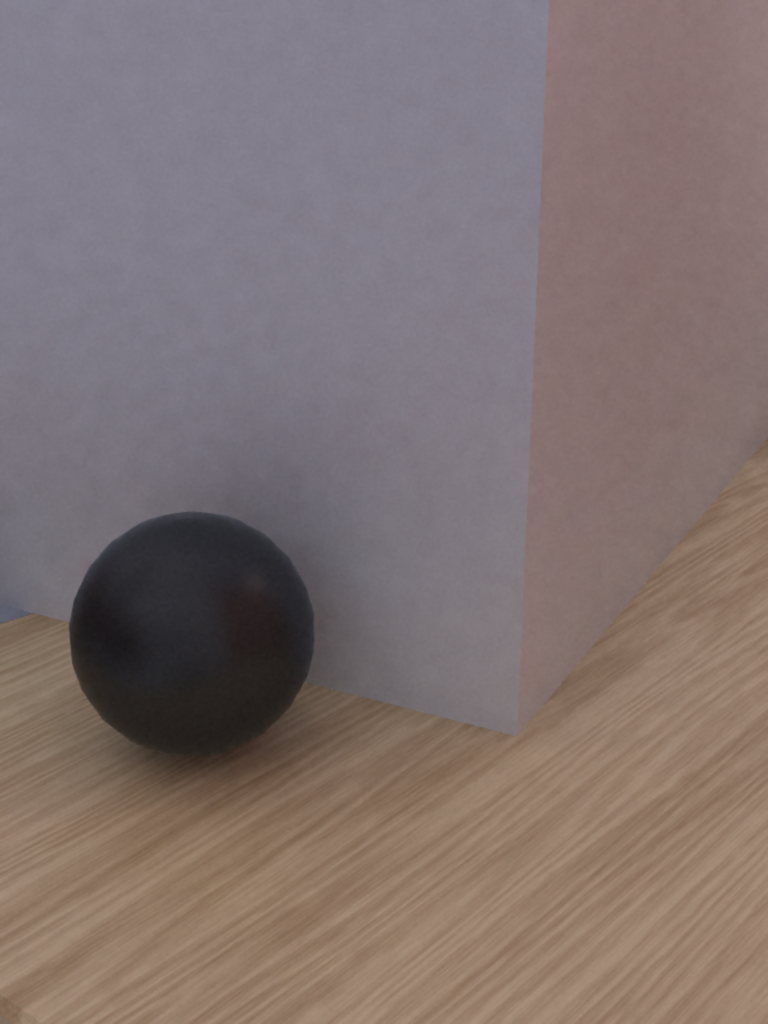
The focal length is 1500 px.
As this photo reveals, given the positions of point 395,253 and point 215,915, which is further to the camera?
point 395,253

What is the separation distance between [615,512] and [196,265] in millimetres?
130

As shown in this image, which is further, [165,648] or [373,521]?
[373,521]

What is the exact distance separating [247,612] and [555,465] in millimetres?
82

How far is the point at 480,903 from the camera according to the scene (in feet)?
0.99

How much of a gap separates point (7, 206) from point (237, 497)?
0.309 ft

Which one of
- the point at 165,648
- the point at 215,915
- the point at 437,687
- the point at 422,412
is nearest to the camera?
the point at 215,915

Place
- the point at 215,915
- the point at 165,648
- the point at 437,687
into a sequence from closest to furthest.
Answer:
the point at 215,915, the point at 165,648, the point at 437,687

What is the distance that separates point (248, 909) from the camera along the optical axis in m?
0.30

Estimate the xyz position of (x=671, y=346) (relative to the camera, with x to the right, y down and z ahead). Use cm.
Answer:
(8.2, -4.7, 42.5)

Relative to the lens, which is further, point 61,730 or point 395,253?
point 61,730

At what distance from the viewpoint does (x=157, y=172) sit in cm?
35.5

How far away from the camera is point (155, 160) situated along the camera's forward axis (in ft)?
1.16

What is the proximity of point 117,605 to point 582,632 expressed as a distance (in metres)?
0.13

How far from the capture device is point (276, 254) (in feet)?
1.14

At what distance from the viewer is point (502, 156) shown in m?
0.32

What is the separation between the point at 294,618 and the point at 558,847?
0.08 metres

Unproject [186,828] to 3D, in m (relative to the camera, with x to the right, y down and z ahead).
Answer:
(-0.043, 0.069, 0.326)

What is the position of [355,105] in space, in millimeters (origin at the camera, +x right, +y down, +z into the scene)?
(-6, -88, 326)

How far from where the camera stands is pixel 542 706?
0.38m

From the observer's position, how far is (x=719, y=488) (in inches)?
20.11

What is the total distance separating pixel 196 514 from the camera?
0.34 m

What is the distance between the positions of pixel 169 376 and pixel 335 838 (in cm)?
12.4
